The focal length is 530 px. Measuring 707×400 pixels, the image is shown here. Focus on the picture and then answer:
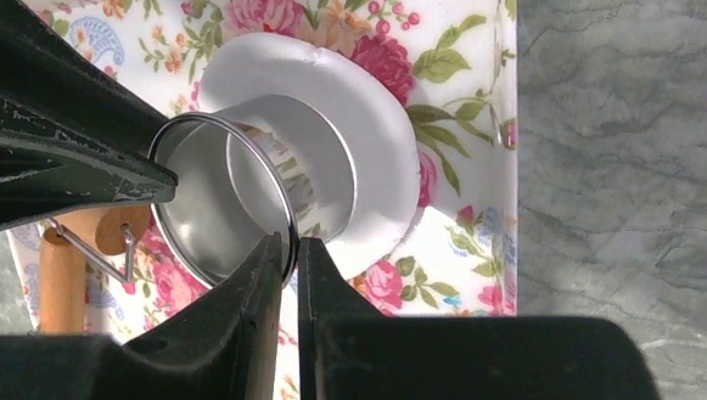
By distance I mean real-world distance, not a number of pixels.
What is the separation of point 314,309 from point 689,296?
10.6cm

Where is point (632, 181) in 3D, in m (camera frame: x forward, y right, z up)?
(0.141, 0.071, 0.005)

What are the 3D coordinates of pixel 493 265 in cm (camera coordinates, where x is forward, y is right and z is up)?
(16.3, 4.2, -2.0)

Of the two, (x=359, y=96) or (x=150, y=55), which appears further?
(x=150, y=55)

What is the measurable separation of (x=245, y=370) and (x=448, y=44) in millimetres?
110

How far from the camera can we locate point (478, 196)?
0.16m

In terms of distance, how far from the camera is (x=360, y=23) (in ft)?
0.53

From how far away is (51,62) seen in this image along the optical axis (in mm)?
131

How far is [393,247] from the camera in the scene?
0.17m

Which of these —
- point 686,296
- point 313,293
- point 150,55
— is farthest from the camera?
point 150,55

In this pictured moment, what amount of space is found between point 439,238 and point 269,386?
0.08m

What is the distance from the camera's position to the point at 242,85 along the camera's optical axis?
0.569ft

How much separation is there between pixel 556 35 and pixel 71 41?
21.3 cm

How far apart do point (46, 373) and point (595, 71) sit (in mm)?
139

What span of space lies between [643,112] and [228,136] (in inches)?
4.63

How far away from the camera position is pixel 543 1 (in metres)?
0.14

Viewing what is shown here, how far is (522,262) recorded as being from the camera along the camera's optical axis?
0.16m

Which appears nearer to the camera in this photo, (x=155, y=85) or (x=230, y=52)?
(x=230, y=52)

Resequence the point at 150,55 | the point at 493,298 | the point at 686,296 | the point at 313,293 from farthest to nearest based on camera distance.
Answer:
the point at 150,55 → the point at 493,298 → the point at 686,296 → the point at 313,293

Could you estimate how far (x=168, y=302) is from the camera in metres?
0.26

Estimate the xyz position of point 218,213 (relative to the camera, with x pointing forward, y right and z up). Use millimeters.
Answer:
(182, -47, -5)

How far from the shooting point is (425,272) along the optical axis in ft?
0.58

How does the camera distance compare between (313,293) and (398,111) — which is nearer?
(313,293)
